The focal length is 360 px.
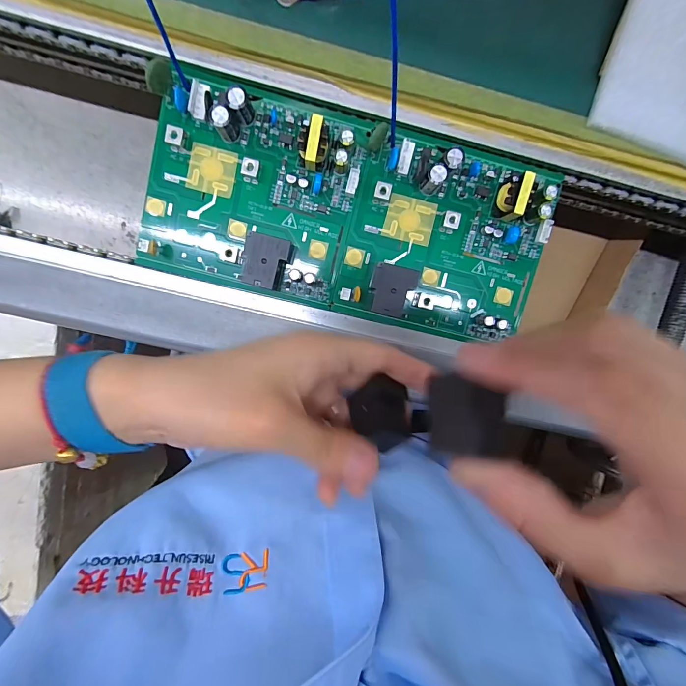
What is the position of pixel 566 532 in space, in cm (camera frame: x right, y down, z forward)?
(7.4, 6.3, 11.9)

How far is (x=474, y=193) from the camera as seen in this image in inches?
9.30

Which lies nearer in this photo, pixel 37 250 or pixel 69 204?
pixel 37 250

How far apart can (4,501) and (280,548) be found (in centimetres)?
53.5

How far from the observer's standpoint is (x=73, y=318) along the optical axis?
225mm

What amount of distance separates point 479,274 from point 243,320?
0.527ft

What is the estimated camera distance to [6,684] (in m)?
0.115

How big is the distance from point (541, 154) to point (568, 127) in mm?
18

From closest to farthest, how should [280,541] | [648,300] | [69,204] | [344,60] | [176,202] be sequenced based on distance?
[280,541]
[344,60]
[176,202]
[69,204]
[648,300]

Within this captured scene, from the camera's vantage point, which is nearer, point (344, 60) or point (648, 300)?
point (344, 60)

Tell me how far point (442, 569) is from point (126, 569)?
0.498 ft

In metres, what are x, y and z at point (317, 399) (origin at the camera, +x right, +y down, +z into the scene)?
(-0.014, 0.030, 0.192)

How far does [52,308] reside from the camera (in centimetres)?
22.3

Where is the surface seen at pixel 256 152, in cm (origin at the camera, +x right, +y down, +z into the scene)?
(-5.5, -12.1, 22.8)

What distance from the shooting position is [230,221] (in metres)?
0.233

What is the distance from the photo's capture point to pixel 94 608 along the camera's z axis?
0.141 m

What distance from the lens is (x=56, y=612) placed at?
0.134 meters

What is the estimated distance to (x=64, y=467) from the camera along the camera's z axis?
20.90 inches

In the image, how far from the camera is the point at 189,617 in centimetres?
15.9

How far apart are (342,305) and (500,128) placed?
0.478 feet

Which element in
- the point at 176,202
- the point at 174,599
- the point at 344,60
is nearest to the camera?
the point at 174,599

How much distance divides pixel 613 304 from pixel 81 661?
18.07 inches
